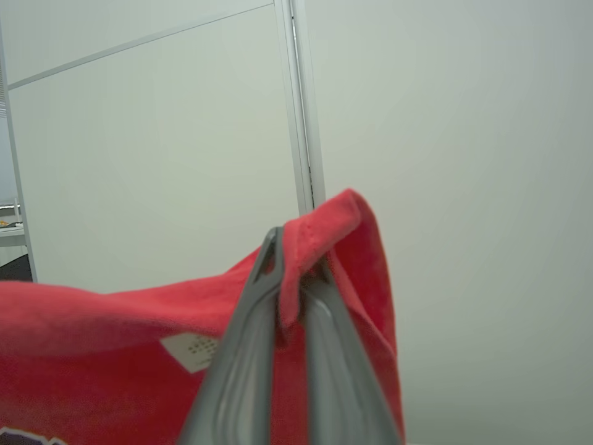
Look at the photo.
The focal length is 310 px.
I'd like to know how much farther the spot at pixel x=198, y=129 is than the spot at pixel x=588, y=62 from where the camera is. 9.5 inches
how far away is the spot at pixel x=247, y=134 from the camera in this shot 30.0 inches
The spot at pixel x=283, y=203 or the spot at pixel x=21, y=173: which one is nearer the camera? the spot at pixel x=283, y=203
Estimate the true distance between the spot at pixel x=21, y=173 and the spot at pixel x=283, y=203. 37.2 inches
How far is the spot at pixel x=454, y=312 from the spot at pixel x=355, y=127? 18.9 inches
